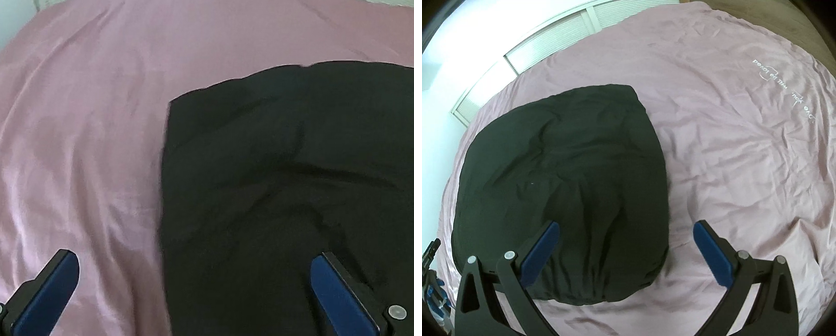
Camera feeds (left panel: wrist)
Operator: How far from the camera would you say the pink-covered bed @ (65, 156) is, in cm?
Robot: Approx. 29.6 centimeters
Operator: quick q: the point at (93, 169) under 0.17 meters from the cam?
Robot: No
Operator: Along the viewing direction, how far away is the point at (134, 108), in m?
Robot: Approx. 0.366 meters
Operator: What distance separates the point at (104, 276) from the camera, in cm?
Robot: Approx. 21.2 centimeters
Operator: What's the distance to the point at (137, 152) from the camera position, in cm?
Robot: Approx. 31.1 centimeters
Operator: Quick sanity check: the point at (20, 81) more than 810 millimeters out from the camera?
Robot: No
